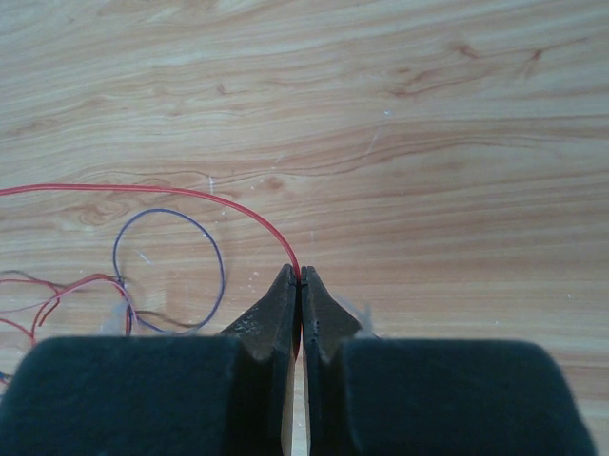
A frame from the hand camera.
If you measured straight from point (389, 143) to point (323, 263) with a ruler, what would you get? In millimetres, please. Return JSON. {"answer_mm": 84}
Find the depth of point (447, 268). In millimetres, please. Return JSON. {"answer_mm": 208}
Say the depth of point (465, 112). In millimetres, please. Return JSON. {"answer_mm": 217}
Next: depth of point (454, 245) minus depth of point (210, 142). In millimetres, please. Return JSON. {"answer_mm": -53}
